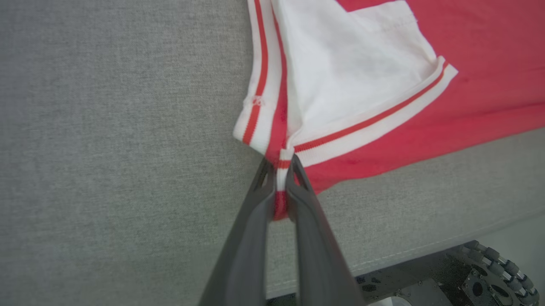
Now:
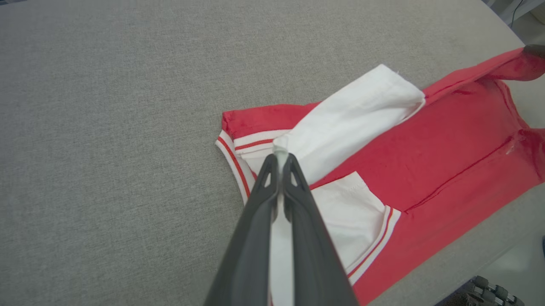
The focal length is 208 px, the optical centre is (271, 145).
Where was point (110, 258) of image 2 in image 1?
[73, 61]
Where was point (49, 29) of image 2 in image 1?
out of view
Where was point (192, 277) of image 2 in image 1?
[175, 109]
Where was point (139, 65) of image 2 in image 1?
out of view
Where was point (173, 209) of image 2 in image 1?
[165, 21]
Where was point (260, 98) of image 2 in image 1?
out of view
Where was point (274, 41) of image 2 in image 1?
out of view
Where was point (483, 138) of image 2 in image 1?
out of view
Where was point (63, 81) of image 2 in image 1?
out of view
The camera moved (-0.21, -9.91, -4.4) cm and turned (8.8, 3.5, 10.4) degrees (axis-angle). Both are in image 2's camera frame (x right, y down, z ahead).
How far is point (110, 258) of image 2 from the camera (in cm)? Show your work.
Same point in image 1: (73, 61)
Lens distortion: too large to triangulate
Estimated depth ≈ 15.8 cm
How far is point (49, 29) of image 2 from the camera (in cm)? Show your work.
Same point in image 1: out of view, so can't triangulate
Estimated depth ≈ 22.4 cm
